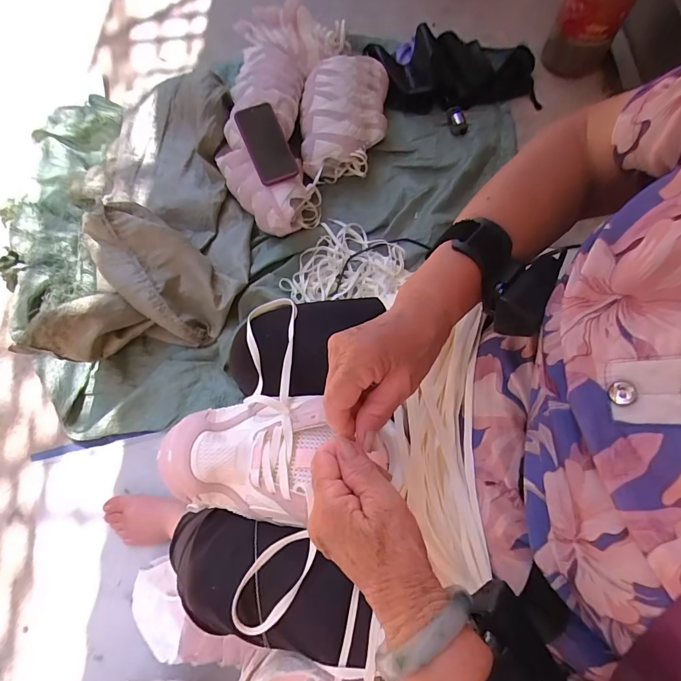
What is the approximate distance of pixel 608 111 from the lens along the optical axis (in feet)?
0.940

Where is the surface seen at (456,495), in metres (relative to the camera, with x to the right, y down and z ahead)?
(0.095, 0.126, 0.322)

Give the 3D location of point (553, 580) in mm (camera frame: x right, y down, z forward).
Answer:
(132, 148, 245)

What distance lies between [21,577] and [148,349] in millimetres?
451

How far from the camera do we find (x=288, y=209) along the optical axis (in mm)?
829

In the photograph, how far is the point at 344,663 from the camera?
336 mm

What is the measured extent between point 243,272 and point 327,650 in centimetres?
67.0

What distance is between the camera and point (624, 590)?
0.618ft

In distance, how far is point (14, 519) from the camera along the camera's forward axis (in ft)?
2.404

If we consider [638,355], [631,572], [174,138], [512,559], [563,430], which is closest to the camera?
[631,572]

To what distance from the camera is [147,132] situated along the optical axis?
916mm

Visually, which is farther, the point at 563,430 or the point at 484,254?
the point at 484,254

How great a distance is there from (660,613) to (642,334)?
130 mm

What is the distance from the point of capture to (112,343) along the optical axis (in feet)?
2.609

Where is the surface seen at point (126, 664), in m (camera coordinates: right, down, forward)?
(-0.348, 0.528, 0.645)

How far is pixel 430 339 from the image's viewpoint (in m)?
0.279

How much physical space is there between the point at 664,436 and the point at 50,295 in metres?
1.042

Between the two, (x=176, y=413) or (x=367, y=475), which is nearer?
(x=367, y=475)

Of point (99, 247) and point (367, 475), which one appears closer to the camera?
point (367, 475)

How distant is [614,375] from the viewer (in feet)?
0.699

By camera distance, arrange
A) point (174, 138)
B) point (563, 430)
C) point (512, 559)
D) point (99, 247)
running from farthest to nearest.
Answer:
point (174, 138)
point (99, 247)
point (512, 559)
point (563, 430)

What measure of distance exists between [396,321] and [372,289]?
0.525 meters

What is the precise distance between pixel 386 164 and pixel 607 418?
91.9 cm
